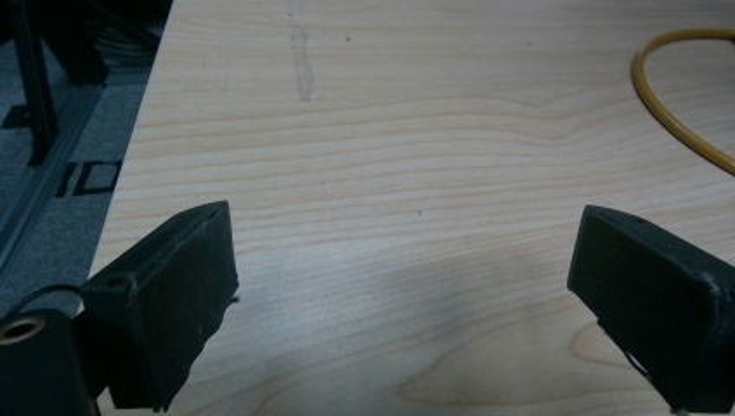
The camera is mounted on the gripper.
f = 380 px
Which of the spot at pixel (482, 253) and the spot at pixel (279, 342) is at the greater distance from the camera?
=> The spot at pixel (482, 253)
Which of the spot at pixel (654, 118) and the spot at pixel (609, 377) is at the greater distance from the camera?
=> The spot at pixel (654, 118)
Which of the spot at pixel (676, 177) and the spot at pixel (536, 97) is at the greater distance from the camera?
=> The spot at pixel (536, 97)
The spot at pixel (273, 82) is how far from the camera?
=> 7.8 inches
